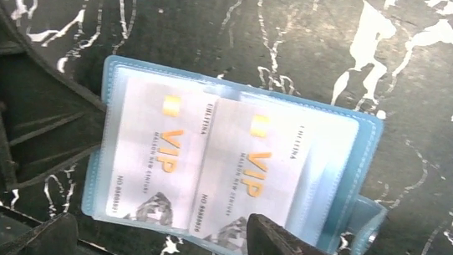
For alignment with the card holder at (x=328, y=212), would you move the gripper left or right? Right.
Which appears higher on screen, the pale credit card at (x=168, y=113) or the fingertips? The pale credit card at (x=168, y=113).
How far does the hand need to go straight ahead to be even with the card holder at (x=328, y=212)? 1.3 in.
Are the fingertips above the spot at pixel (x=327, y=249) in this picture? Yes.
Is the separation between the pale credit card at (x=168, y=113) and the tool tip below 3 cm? No.
